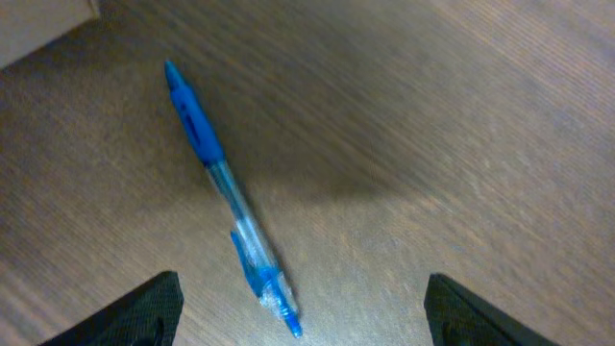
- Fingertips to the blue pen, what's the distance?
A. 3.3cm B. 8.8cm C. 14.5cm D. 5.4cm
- D
